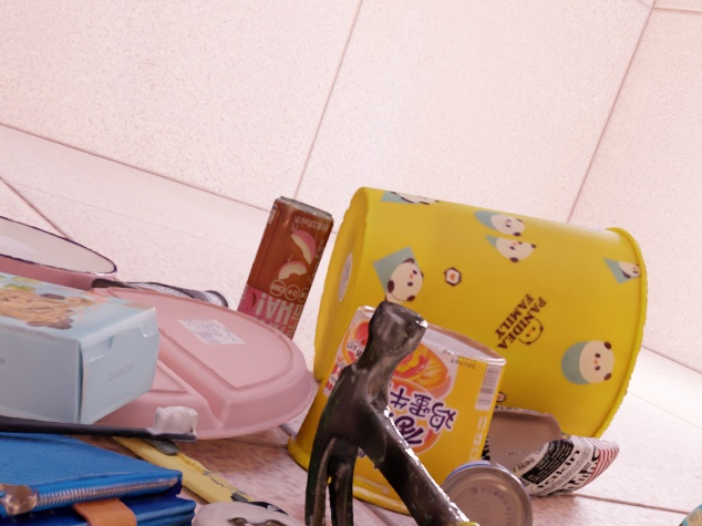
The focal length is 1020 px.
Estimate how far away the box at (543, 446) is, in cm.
82.8
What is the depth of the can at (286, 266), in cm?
92.3
